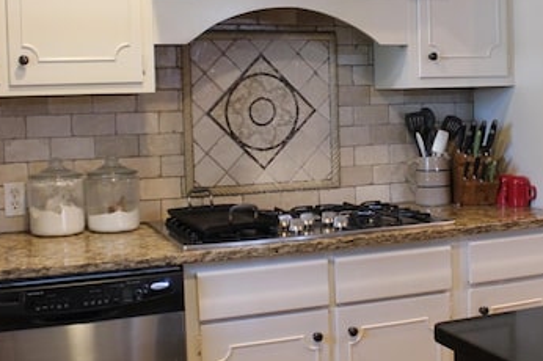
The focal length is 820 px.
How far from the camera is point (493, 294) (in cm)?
281

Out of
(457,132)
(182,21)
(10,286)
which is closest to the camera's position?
(10,286)

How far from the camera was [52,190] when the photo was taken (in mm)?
2773

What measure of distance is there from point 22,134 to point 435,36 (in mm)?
1532

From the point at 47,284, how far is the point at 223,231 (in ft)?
1.75

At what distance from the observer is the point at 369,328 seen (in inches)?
105

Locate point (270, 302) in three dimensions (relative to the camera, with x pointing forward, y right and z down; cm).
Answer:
(253, 0, 37)

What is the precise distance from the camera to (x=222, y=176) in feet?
10.2

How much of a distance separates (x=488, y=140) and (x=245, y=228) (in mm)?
1208

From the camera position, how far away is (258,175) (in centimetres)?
315

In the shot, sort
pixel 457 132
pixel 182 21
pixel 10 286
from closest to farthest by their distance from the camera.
pixel 10 286 < pixel 182 21 < pixel 457 132

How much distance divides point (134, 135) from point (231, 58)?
0.46 m

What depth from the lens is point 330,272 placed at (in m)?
2.59

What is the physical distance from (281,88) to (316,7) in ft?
1.38

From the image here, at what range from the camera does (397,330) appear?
2.69 m

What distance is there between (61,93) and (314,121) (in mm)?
1017

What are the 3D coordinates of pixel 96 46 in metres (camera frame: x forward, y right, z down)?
(2.63, -0.56, -0.43)

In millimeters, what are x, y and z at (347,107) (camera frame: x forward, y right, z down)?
(3254, 306, -293)

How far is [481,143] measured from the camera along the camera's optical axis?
3.26 metres

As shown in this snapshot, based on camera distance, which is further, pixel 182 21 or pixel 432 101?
pixel 432 101

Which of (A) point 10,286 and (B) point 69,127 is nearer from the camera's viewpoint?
(A) point 10,286

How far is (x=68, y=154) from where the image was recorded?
2.92 m
